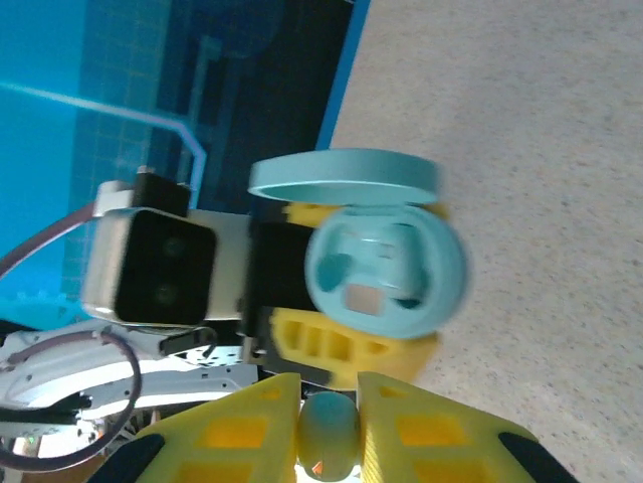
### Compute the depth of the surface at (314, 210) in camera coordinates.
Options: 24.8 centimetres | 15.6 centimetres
15.6 centimetres

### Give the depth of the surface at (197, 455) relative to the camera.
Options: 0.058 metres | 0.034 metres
0.058 metres

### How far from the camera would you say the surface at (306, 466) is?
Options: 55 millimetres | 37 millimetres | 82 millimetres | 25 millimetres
82 millimetres

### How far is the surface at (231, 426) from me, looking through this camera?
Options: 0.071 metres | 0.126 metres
0.071 metres

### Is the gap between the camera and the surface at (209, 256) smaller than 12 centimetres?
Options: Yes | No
No

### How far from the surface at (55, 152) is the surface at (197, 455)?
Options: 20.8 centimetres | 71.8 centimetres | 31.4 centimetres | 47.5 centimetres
71.8 centimetres

